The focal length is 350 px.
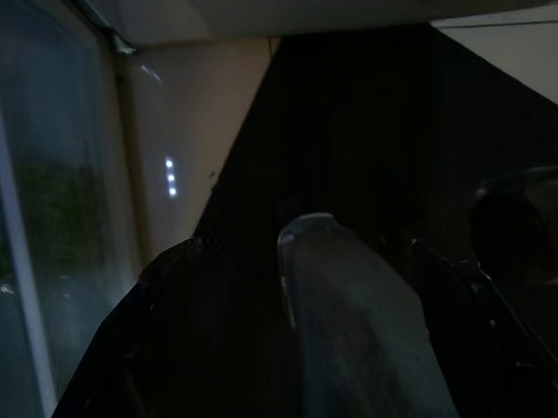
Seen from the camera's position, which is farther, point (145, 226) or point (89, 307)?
point (145, 226)

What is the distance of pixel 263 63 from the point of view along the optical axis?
58.7 cm

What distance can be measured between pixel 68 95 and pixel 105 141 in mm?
78

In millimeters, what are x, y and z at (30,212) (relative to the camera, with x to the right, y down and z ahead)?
(-253, 2, 348)

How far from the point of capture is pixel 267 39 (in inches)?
22.98

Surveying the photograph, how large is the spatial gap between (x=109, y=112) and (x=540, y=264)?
1.782ft

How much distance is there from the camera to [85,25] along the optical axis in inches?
18.19

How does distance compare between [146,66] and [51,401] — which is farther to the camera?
[146,66]

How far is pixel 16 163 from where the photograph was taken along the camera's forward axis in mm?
338

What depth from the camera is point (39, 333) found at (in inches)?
12.73

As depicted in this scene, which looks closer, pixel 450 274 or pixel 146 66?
pixel 450 274

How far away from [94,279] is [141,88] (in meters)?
0.31

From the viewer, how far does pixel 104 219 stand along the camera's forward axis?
0.49 metres

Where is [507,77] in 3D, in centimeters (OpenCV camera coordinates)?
(43.6, -25.6, 65.5)

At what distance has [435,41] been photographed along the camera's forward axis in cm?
62.1

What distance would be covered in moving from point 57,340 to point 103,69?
1.234 feet

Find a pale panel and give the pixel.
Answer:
(187, 148)

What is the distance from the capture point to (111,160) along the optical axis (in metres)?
0.51
